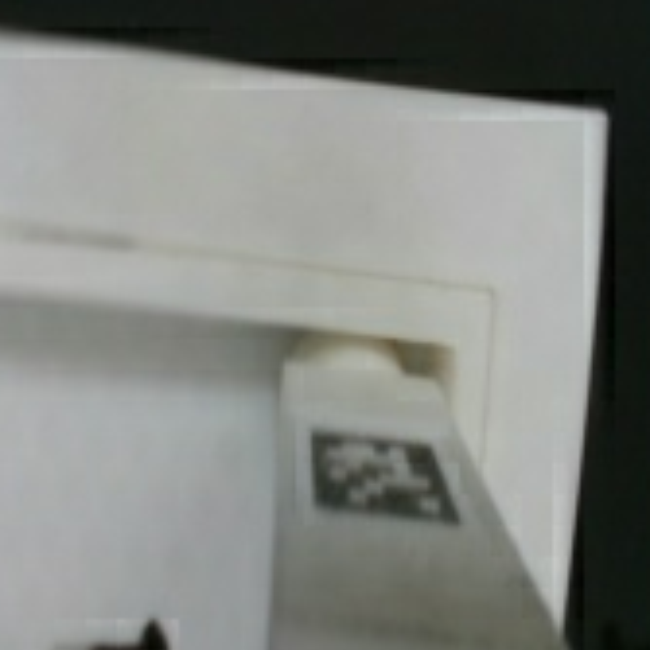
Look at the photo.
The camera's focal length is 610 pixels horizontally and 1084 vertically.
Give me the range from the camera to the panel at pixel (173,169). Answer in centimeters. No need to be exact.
Roughly 12 centimeters
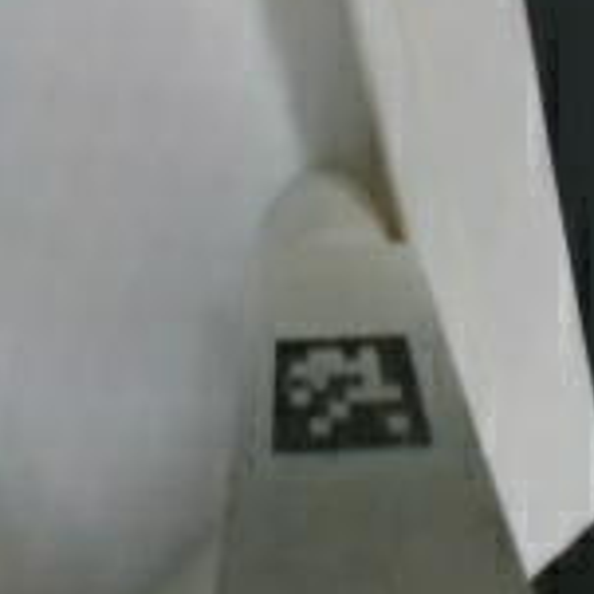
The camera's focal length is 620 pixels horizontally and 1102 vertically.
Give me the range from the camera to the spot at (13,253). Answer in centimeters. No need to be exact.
Roughly 14 centimeters
